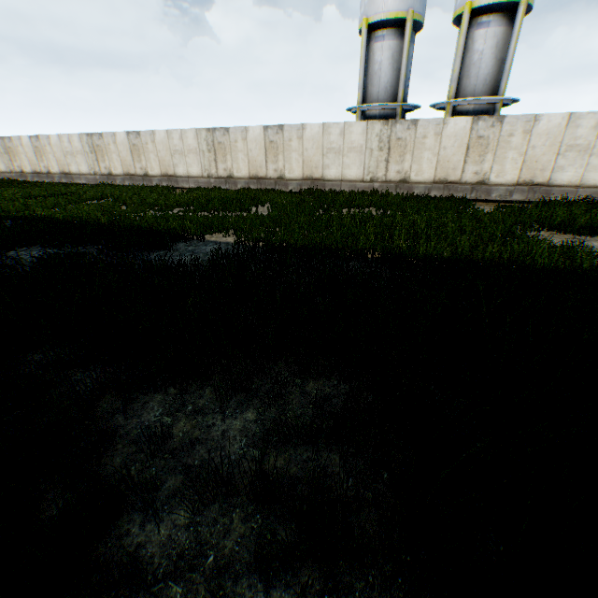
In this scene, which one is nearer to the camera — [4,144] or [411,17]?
[411,17]

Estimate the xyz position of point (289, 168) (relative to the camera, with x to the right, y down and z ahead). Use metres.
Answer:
(-0.60, -7.91, 18.14)

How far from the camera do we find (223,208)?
12.8 metres

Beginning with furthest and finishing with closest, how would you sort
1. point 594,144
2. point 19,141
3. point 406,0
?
point 19,141 > point 406,0 > point 594,144

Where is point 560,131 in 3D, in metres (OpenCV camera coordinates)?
(11.44, -7.34, 13.09)

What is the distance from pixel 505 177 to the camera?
14453 millimetres

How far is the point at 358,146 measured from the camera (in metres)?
16.2

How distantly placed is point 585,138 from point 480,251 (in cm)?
1225

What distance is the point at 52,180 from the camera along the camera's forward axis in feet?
81.7

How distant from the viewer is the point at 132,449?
8.86 feet

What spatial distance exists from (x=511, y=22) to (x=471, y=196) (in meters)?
10.8

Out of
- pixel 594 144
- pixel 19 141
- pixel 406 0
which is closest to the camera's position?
pixel 594 144

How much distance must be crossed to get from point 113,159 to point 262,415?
88.1ft

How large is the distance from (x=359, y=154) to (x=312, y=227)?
9.73 metres

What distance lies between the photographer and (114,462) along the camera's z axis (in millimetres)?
2596

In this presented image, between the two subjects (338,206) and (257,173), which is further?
(257,173)

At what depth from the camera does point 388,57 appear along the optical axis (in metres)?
19.1

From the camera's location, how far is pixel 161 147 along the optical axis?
20.8m

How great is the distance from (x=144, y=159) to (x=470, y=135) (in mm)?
20941

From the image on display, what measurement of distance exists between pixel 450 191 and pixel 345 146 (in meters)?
6.11

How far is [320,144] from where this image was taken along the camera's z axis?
16.9 metres

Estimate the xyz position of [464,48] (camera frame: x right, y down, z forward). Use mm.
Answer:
(9924, -15011, 17891)

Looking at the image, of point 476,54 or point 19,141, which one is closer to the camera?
point 476,54
